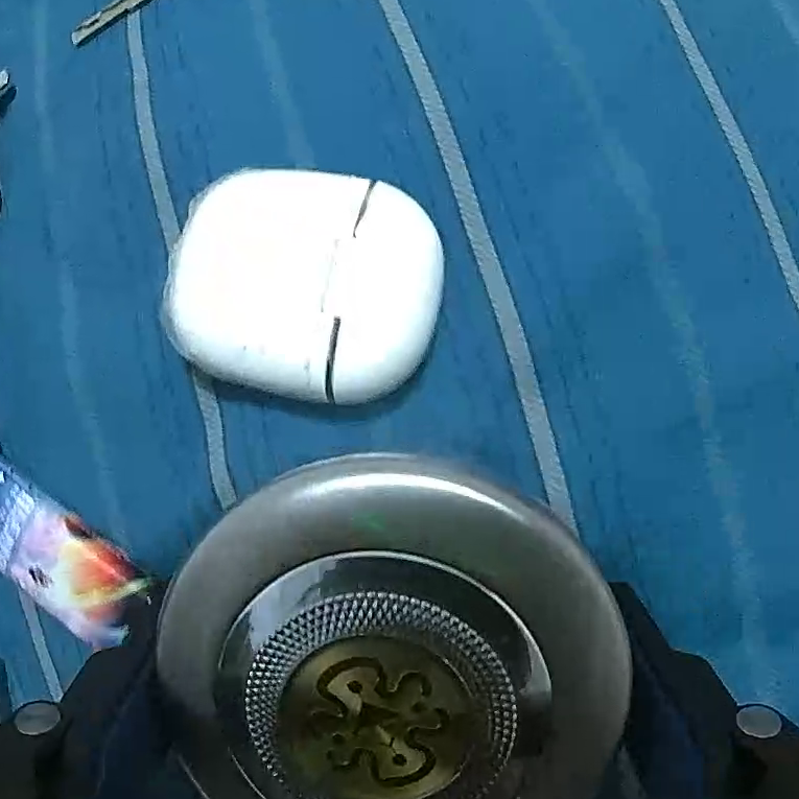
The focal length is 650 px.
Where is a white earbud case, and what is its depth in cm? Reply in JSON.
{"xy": [304, 286], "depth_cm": 11.6}
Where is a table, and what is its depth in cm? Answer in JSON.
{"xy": [612, 130], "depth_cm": 13.0}
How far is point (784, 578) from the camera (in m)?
0.122
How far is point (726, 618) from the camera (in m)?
0.123
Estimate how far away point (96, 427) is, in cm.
14.2
